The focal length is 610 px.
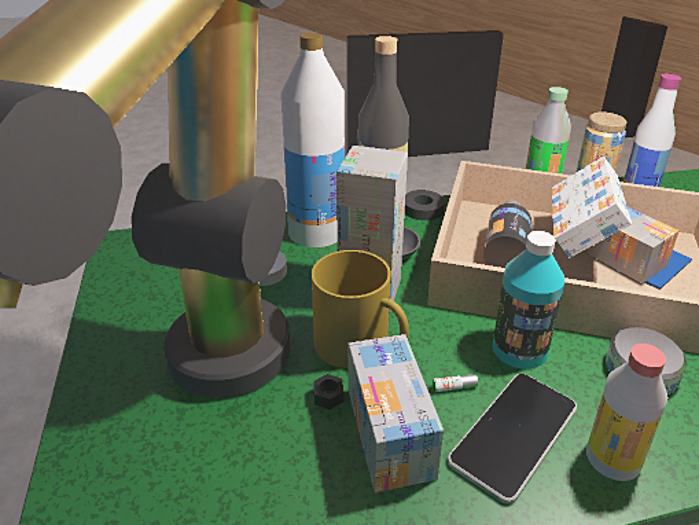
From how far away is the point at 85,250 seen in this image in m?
0.38

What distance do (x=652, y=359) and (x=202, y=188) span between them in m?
0.45

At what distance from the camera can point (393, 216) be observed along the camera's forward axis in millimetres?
729

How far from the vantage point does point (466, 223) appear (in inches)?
39.09

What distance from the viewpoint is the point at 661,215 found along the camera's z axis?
96.3 cm

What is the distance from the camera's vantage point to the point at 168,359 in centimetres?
71.2

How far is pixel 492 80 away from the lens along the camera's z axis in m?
2.59

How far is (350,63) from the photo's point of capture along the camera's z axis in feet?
7.94

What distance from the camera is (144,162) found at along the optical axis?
8.755 ft

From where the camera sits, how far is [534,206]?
102.0 centimetres

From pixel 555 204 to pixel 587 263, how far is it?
103mm

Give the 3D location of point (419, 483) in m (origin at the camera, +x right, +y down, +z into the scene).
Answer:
(0.070, 0.212, 0.616)

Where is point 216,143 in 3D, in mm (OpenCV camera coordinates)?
(-124, -113, 578)

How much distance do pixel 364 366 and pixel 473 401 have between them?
0.14 m

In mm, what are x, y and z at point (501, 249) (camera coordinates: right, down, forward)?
(217, -20, 859)
